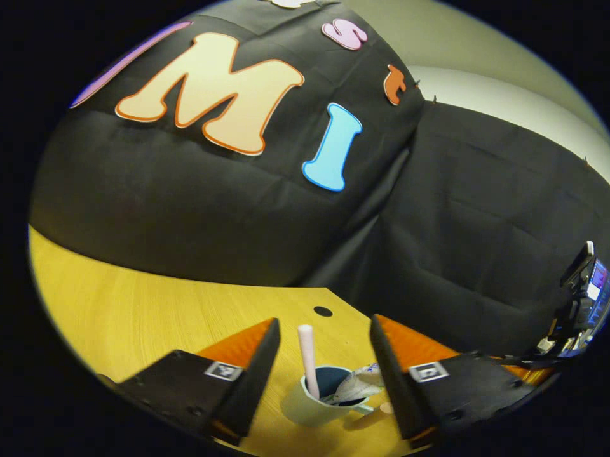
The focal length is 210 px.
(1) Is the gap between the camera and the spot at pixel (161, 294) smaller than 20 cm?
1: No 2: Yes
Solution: 1
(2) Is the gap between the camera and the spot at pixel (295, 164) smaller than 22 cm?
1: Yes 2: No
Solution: 2
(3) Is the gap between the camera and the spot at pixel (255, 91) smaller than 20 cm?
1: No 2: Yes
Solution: 1
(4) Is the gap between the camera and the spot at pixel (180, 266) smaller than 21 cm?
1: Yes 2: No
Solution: 2
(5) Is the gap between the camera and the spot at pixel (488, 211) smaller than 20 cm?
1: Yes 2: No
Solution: 2
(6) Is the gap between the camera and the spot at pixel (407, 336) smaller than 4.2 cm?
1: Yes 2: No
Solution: 2
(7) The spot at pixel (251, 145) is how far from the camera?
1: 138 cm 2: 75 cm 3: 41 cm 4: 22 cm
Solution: 3
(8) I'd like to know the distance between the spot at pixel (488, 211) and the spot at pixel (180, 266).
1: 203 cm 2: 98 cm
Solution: 2
